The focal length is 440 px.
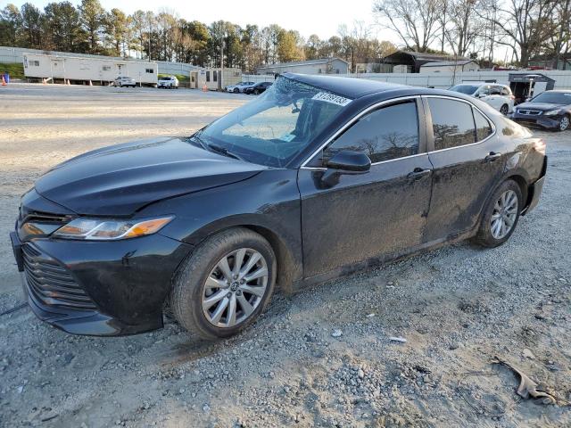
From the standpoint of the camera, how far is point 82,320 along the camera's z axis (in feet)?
8.04

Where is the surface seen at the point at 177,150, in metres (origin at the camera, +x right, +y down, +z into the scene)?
(-0.84, -0.50, 3.41)

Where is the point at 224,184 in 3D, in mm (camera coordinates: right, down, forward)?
(-376, -184, 2693)

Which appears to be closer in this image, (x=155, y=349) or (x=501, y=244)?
(x=155, y=349)

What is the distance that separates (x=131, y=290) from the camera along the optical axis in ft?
8.01

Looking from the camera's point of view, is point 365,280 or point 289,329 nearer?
point 289,329

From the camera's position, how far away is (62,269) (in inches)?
94.1

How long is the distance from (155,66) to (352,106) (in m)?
65.8

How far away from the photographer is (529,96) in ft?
90.3

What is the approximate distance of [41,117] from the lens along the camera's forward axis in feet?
48.3

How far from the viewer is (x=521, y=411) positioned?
2.38m

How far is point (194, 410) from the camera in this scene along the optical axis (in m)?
2.31

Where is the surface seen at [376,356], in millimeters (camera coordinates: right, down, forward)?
(586, 912, 2807)

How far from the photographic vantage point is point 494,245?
4.54m

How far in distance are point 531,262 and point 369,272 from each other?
1.69 m

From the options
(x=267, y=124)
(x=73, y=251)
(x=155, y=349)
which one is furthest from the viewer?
(x=267, y=124)

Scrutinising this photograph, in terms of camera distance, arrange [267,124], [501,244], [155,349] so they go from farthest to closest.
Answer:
[501,244] → [267,124] → [155,349]

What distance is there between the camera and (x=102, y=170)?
2.89 meters

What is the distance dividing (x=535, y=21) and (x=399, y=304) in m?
67.9

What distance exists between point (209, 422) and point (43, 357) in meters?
1.18

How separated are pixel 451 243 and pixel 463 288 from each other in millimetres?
479

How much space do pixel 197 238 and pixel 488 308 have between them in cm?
238
